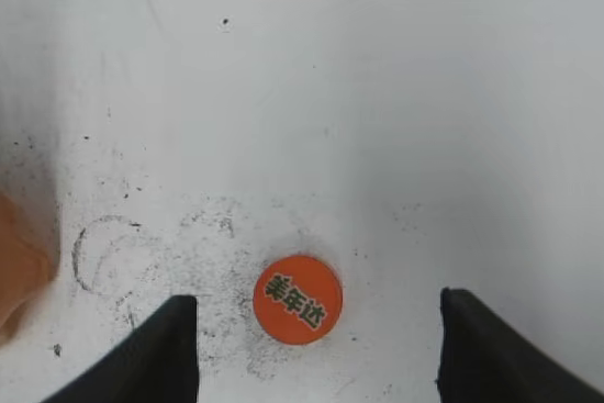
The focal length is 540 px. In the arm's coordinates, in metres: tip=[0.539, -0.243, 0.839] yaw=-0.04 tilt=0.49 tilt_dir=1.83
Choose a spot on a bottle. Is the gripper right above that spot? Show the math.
Bottle: pixel (3, 270)
Spot straight below the gripper: (341, 308)
Error right in the picture ≈ -0.103 m
Error up in the picture ≈ 0.013 m
Picture right, in the arm's axes = (cos(yaw), sin(yaw)) = (cos(-0.04), sin(-0.04)) = (0.999, -0.040)
Picture up, in the arm's axes = (-sin(yaw), cos(yaw)) = (0.040, 0.999)
Move = error right * picture right + error up * picture up = -0.103 * (0.999, -0.040) + 0.013 * (0.040, 0.999) = (-0.102, 0.017) m
New position = tip + move = (0.539, -0.243) + (-0.102, 0.017) = (0.437, -0.226) m
Distance to move = sqrt((-0.102)^2 + 0.017^2) = 0.103 m
Lined up (within 0.02 m)? 0.103 >= 0.02, so no
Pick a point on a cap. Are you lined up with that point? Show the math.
Cap: pixel (298, 299)
Spot straight below the gripper: (341, 308)
Error right in the picture ≈ -0.013 m
Error up in the picture ≈ 0.003 m
Picture right, in the arm's axes = (cos(yaw), sin(yaw)) = (cos(-0.04), sin(-0.04)) = (0.999, -0.040)
Picture up, in the arm's axes = (-sin(yaw), cos(yaw)) = (0.040, 0.999)
Move = error right * picture right + error up * picture up = -0.013 * (0.999, -0.040) + 0.003 * (0.040, 0.999) = (-0.013, 0.004) m
New position = tip + move = (0.539, -0.243) + (-0.013, 0.004) = (0.526, -0.239) m
Distance to move = sqrt((-0.013)^2 + 0.004^2) = 0.014 m
Lined up (within 0.02 m)? 0.014 < 0.02, so yes
